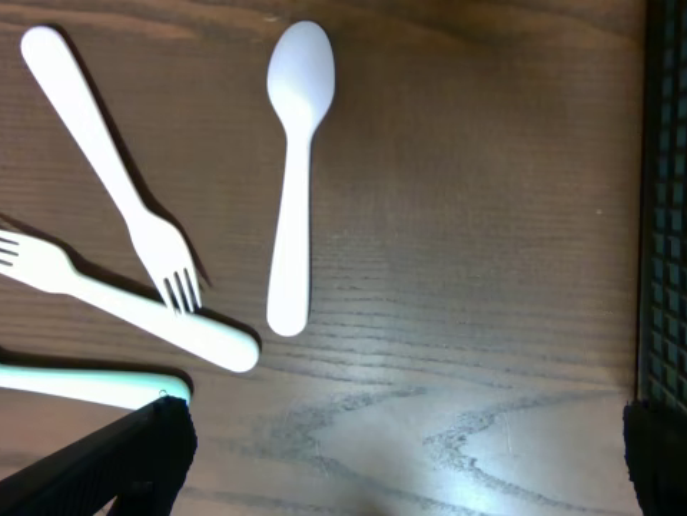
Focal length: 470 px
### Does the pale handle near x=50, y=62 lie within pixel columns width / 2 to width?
no

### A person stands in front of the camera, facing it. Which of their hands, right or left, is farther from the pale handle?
left

